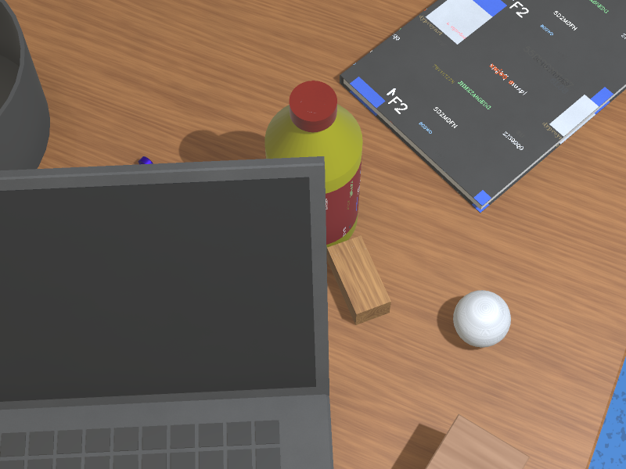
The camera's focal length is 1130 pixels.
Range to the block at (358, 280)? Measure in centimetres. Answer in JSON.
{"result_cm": 80.2}
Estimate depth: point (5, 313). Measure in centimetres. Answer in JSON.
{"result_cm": 70.8}
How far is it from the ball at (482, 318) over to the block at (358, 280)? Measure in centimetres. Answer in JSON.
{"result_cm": 9.2}
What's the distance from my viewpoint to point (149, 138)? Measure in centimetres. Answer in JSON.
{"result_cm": 87.8}
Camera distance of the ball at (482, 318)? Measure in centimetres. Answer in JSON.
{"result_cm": 77.1}
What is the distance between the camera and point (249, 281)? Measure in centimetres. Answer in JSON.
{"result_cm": 69.7}
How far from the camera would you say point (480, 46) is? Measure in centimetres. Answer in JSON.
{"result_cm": 89.9}
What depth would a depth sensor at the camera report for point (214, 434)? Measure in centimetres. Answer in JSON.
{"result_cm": 76.3}
